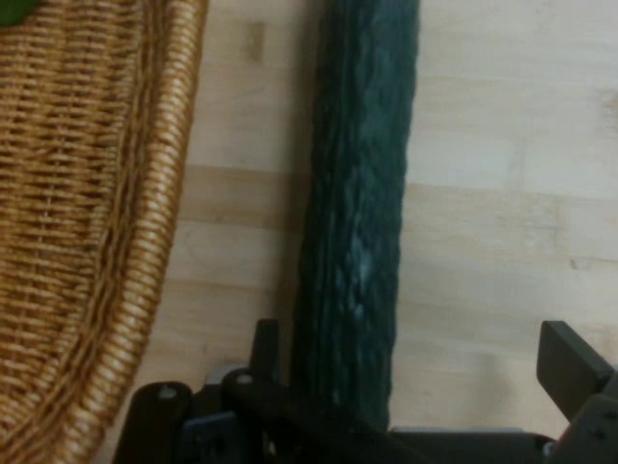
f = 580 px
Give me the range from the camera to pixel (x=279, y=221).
9.0 inches.
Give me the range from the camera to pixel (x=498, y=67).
9.4 inches.
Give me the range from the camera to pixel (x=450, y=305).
8.6 inches.
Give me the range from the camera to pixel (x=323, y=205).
7.4 inches.
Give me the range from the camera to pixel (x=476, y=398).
8.3 inches.
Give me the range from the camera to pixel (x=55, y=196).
9.0 inches.
